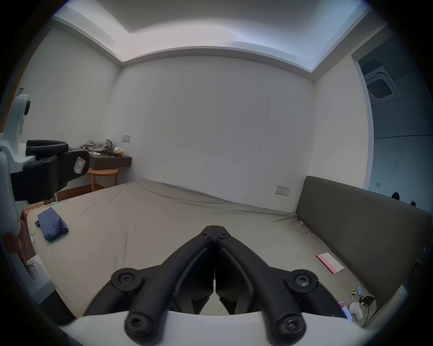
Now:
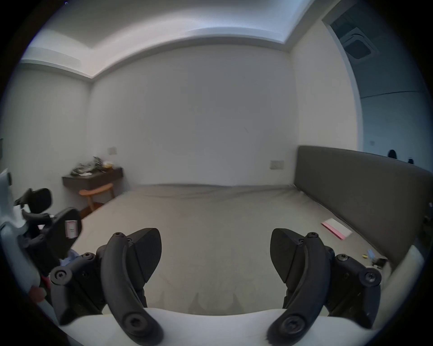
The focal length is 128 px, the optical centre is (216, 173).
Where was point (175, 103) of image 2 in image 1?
[198, 109]
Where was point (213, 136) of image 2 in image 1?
[227, 150]
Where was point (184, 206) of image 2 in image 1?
[184, 211]
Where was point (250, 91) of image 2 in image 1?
[271, 114]
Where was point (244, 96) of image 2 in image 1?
[265, 118]
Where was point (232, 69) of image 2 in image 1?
[259, 89]
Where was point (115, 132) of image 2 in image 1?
[133, 122]
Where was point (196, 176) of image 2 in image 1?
[201, 185]
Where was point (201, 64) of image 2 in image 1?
[231, 77]
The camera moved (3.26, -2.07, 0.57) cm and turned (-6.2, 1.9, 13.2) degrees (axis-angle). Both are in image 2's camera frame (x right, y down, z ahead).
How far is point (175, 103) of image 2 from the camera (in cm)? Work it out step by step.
In image 1: (198, 109)
Lens distortion: too large to triangulate
Estimated depth: about 127.7 cm
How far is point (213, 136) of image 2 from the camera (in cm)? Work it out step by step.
In image 1: (227, 150)
Lens distortion: small
Without the rotation = (227, 150) rotated by (6.2, -1.9, -13.2) degrees = (216, 134)
Disparity in x = 216 - 213 = 3 px, too small to triangulate
Estimated depth: about 135.0 cm
